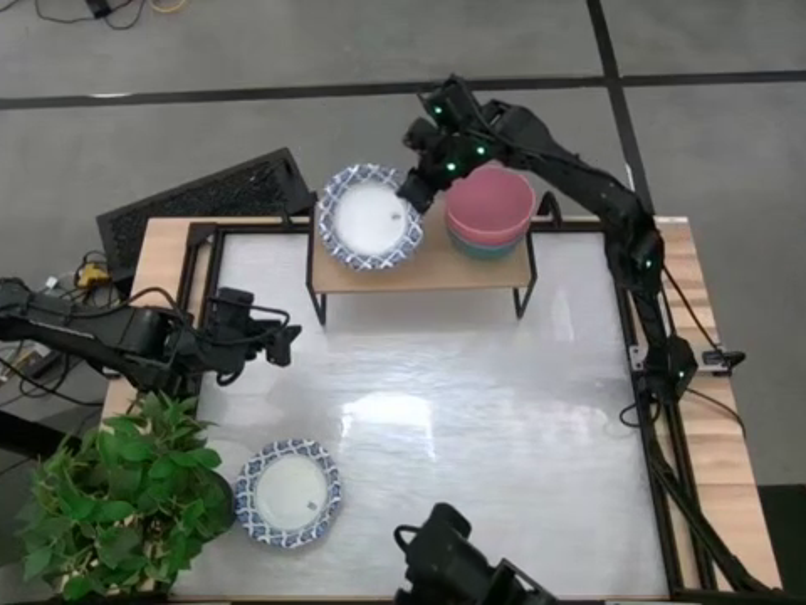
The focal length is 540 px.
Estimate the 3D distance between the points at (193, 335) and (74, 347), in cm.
27.3
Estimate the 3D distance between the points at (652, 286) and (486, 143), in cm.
32.6
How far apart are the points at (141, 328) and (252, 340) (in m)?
0.162
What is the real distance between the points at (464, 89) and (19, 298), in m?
0.669
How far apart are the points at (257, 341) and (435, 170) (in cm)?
38.6
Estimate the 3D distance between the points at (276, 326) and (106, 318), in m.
0.223
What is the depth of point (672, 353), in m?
0.887
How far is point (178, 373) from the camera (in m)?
0.749
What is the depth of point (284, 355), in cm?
78.5
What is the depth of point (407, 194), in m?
0.825
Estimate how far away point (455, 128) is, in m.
0.789
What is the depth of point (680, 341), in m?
0.899
